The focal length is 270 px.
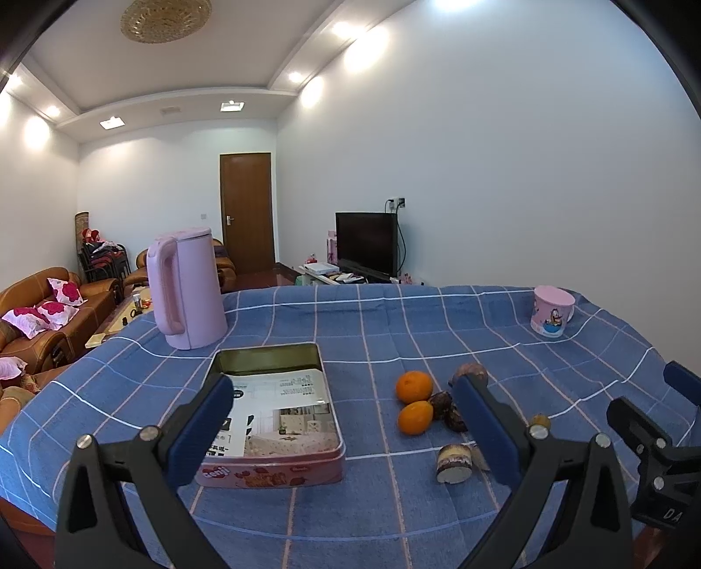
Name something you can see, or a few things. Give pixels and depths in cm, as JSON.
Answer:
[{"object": "open pink tin", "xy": [281, 471], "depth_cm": 18.5}]

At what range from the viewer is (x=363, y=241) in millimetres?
2005

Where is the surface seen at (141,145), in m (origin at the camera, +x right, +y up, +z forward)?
(-3.116, 2.391, 2.751)

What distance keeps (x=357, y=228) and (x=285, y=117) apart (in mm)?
2786

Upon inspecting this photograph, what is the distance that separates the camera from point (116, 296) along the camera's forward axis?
2406mm

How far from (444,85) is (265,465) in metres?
1.856

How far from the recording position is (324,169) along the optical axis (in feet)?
8.578

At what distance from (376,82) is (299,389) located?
228.9 cm

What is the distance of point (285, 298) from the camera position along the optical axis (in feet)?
1.820

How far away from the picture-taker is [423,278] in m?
1.727

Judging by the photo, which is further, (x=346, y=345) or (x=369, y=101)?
(x=369, y=101)

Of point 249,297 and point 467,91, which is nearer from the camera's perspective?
point 249,297

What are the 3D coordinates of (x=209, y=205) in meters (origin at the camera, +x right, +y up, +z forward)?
(-2.080, 1.467, 3.627)

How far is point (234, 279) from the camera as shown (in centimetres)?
314.9

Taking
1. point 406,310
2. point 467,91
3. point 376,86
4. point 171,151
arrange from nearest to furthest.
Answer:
point 406,310 → point 467,91 → point 376,86 → point 171,151

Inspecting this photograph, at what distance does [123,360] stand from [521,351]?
2.273 ft

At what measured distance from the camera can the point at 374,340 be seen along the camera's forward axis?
46.6 cm

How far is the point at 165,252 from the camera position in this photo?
0.350m
